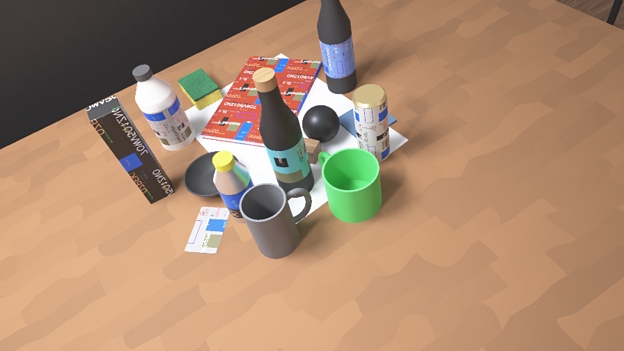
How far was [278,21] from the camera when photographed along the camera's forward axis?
1106 mm

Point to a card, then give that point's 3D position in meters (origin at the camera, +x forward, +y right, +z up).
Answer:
[207,230], at (0.742, -0.168, -0.090)

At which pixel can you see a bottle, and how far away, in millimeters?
(231, 182), 667 millimeters

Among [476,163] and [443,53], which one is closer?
[476,163]

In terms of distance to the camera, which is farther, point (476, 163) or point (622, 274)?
point (476, 163)

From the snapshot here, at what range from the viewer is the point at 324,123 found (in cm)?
77.5

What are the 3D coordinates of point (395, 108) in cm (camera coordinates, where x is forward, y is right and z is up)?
(85.0, 15.6, 12.5)

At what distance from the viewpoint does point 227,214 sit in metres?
0.76

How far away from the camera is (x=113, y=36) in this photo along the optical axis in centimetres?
109.8

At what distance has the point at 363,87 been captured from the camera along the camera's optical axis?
698 mm

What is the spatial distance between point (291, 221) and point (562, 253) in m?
0.37

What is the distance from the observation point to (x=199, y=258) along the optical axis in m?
0.71

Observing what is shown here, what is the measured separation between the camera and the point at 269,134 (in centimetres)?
64.9

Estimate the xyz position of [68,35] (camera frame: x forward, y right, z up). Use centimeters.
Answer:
(104.4, -55.4, 31.9)

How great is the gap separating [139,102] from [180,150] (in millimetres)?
122

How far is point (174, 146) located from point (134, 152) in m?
0.15

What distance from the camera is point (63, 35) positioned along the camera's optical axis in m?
1.04

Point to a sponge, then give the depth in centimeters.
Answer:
[200,89], 93.3 centimeters

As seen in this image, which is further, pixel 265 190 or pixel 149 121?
pixel 149 121

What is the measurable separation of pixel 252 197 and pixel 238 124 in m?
0.26

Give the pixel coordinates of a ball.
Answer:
(320,123)
